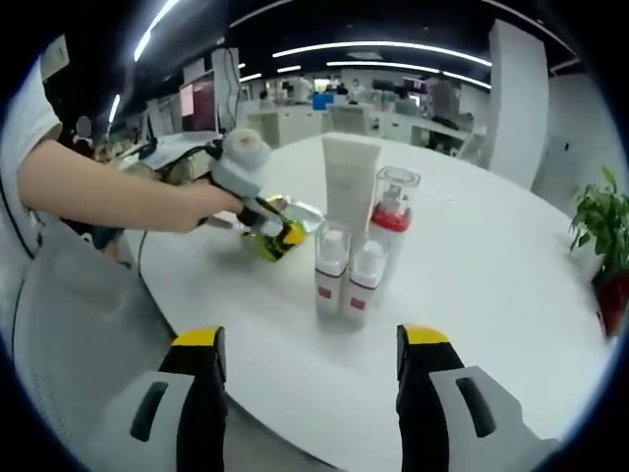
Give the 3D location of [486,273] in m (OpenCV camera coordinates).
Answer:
(0.317, 0.067, 0.271)

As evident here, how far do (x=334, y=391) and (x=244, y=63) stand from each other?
20.161 feet

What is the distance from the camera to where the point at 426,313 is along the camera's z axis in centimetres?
23.6

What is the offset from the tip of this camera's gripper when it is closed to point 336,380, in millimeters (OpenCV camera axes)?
(16, 97, 54)

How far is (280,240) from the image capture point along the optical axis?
318 millimetres

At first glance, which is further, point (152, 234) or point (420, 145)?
point (420, 145)

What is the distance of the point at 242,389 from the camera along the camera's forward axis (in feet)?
0.561

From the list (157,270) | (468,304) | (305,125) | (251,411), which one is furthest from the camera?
(305,125)

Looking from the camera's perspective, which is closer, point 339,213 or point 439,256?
point 339,213

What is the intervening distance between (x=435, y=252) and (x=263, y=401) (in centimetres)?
34.7

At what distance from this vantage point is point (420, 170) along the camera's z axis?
0.641 meters

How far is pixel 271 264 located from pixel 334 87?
560.0cm

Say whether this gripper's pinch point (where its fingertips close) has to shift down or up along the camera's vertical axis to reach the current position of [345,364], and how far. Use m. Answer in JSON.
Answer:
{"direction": "down", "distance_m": 0.085}

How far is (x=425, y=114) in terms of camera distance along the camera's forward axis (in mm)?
3570

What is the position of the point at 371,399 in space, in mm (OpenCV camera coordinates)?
(62, 168, 160)

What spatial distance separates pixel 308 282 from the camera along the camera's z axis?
11.50 inches

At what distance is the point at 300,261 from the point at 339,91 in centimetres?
557.0

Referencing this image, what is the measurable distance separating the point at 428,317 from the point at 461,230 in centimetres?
25.1

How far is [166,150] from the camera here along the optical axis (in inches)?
23.15

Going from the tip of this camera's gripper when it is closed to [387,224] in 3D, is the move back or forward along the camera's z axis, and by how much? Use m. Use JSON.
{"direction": "forward", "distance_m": 0.057}

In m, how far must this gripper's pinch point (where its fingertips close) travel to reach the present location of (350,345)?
0.116

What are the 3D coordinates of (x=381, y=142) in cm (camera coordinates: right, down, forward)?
(36.8, -49.3, 96.1)

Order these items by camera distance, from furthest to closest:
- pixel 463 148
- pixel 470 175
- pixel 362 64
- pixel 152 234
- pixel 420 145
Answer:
1. pixel 362 64
2. pixel 420 145
3. pixel 463 148
4. pixel 470 175
5. pixel 152 234

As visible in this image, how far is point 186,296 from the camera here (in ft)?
0.885

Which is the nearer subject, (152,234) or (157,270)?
(157,270)

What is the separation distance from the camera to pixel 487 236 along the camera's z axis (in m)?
0.349
